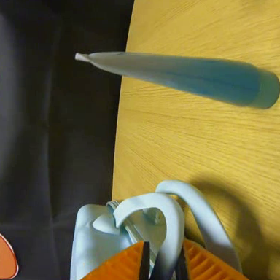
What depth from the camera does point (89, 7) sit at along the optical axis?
53.5 cm

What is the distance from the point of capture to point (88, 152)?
1.980ft

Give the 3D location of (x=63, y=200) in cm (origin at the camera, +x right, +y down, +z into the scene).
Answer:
(-21.3, 18.7, 60.1)

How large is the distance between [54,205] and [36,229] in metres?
0.11

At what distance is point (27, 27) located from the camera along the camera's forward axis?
49.6 centimetres

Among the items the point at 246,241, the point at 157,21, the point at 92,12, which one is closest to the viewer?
the point at 246,241

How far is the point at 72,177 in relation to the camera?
0.60 meters

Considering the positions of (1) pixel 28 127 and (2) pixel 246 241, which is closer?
(2) pixel 246 241

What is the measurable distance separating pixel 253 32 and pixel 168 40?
0.637ft

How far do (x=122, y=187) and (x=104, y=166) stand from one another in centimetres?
10.5

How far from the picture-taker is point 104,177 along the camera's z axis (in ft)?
2.06

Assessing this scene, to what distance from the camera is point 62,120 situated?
571mm

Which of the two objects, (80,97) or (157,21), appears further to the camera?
(80,97)

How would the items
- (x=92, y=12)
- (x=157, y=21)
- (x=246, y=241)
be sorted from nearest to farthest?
(x=246, y=241) < (x=157, y=21) < (x=92, y=12)

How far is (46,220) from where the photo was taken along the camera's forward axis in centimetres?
59.3

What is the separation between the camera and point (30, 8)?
0.49m

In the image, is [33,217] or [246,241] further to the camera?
[33,217]

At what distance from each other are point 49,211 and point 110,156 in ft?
0.82

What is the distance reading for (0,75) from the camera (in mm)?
500

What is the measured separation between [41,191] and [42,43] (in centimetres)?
44.2

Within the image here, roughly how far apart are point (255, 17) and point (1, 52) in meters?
0.58

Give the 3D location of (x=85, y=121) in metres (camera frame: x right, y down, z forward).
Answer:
(-0.141, -0.055, 0.589)

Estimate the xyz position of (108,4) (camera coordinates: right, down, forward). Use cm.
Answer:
(-9.7, -43.2, 55.0)
